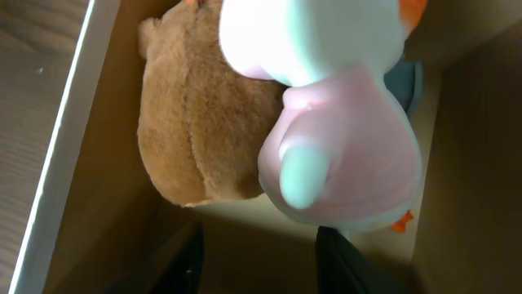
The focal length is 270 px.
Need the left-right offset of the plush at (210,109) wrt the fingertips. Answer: Left by 1.8 cm.
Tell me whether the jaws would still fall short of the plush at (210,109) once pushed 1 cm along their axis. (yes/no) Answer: Yes.
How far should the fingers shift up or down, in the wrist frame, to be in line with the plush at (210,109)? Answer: Up by 4.2 cm.
